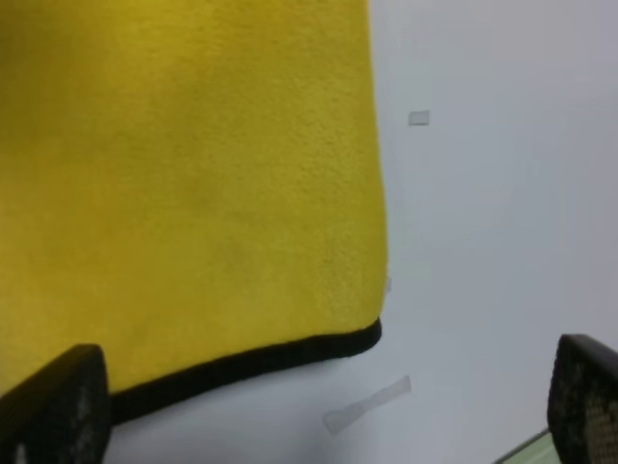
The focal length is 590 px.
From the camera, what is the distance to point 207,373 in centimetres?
20.4

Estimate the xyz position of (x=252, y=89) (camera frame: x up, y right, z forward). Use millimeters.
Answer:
(47, -19, 194)

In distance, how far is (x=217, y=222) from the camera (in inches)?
7.90

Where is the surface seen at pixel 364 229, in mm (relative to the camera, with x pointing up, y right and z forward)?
(1, 20, 216)

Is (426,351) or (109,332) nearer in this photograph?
(109,332)

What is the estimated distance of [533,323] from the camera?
10.90 inches

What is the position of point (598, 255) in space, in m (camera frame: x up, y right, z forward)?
(-0.011, 0.137, 0.283)

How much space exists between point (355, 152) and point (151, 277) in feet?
0.27

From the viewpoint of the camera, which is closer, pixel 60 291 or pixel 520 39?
pixel 60 291

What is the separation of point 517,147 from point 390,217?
0.07m

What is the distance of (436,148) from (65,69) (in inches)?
5.46

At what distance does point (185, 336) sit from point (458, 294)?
12.2 centimetres

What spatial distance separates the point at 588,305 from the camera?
0.29 metres

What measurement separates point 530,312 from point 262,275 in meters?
0.14

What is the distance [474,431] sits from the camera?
277 millimetres

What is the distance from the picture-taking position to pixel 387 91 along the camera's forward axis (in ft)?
0.73

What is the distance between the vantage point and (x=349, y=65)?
20.2 centimetres

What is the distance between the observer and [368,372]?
24.9 centimetres

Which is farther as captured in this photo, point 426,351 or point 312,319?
point 426,351

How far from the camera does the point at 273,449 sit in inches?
9.42

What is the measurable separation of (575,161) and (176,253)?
182 millimetres
